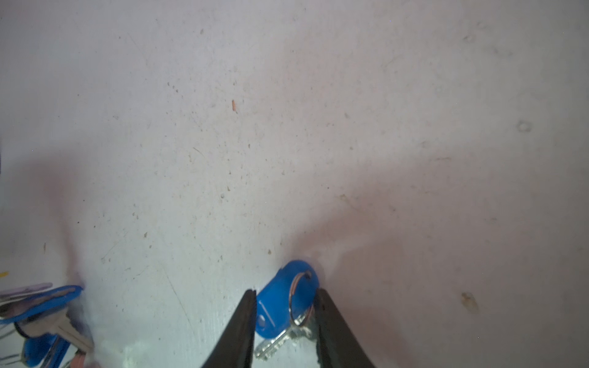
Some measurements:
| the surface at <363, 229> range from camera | 10.2 centimetres |
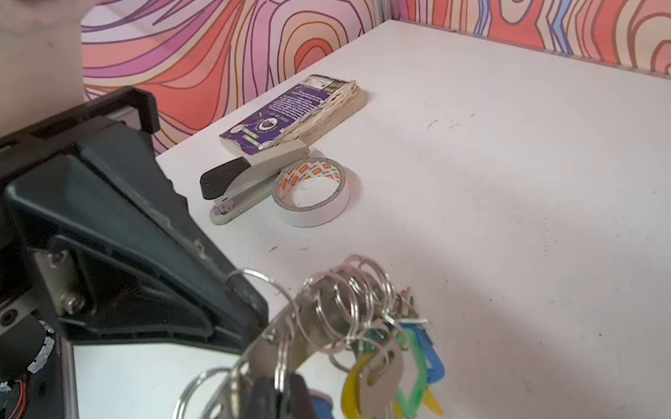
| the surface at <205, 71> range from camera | 66.2 centimetres |
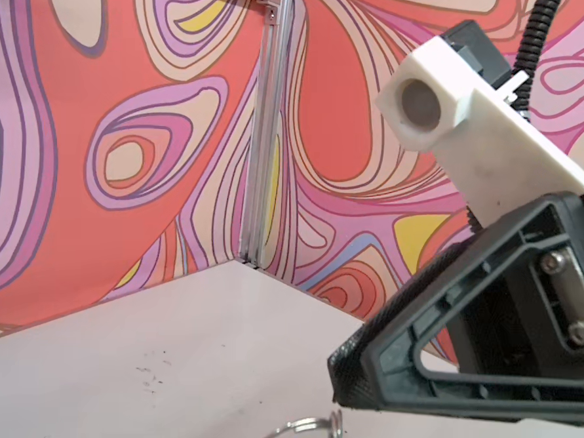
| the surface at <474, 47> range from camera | 16.9 centimetres |
